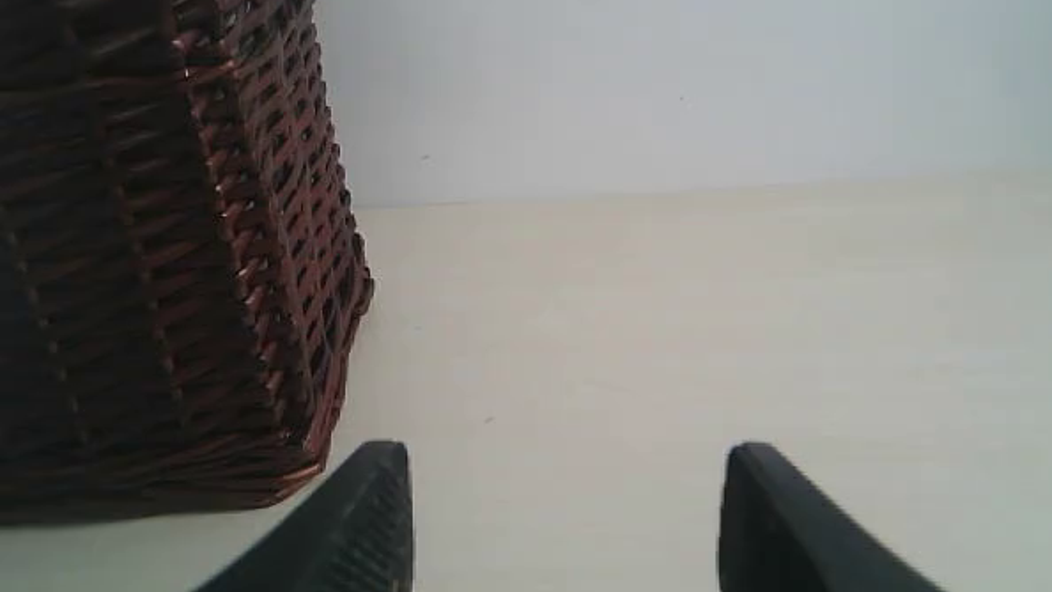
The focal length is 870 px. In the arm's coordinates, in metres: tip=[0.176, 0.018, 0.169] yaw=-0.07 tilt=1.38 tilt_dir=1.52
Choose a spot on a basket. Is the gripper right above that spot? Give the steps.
Basket: at (162, 190)
Where the gripper would land: below the image
Gap right in the image ≈ -0.162 m
Gap up in the image ≈ 0.225 m
Image right, in the arm's axes = (cos(yaw), sin(yaw)) = (cos(-0.07), sin(-0.07)) = (0.998, -0.070)
Image up, in the arm's axes = (-sin(yaw), cos(yaw)) = (0.070, 0.998)
Move = gap right · image right + gap up · image up = -0.162 · (0.998, -0.070) + 0.225 · (0.070, 0.998) = (-0.146, 0.236) m
Target = tip + move = (0.176, 0.018) + (-0.146, 0.236) = (0.030, 0.254) m
Distance to move = √((-0.146)² + 0.236²) = 0.278 m
Lined up (within 0.02 m)? 0.278 ≥ 0.02, so no
